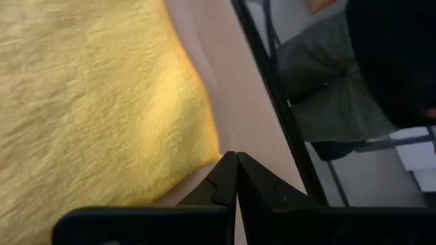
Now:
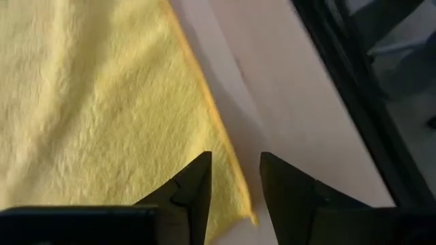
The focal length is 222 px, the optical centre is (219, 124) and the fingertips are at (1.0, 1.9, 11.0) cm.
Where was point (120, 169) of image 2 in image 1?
[59, 88]
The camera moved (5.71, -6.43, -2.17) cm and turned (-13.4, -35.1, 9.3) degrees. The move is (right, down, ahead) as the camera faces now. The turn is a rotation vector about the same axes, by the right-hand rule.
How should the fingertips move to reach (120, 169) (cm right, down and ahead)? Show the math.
In image 1: (59, 88)
Lens distortion: small
Without the rotation = (59, 88) rotated by (13.4, 35.1, -9.3) degrees = (206, 56)
Shift in y = 56 - 169 = -113 px
Pixels from centre = 56 - 124 = -68 px
Depth = (focal length * move down - pixels from centre * move ahead) / shift = (222 * (-6.43) - (-68) * (-2.17)) / (-113) = (-1427.46 - 147.56) / (-113) = -1575.02 / (-113) = 13.9 cm
Right of the camera = (x - centre x) * depth / focal length = (120 - 219) * 13.9 / 222 = -6.2 cm
Down from the camera = (y - centre y) * depth / focal length = (169 - 124) * 13.9 / 222 = 2.8 cm
From the fingertips = (right, down, depth) - fingertips = (-6.2, 2.8, 13.9) - (1.0, 1.9, 11.0) = (-7.2, 0.9, 2.9) cm
If I closed now, would that point be between the fingertips? no
